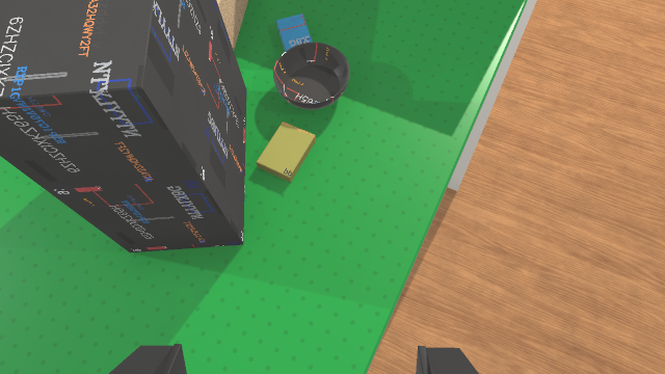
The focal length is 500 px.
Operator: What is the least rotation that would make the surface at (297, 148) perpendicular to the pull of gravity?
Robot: 0°
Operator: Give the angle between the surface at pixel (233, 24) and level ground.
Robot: 90°
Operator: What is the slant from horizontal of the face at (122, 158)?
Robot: 90°
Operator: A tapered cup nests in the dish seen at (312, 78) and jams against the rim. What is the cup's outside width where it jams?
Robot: 8.0 cm
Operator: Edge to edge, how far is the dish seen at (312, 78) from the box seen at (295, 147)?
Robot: 2.0 cm
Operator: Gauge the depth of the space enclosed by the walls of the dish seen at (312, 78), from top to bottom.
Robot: 2.5 cm
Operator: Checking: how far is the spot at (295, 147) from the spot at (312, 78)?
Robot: 9.4 cm
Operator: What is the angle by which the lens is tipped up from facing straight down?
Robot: 26°
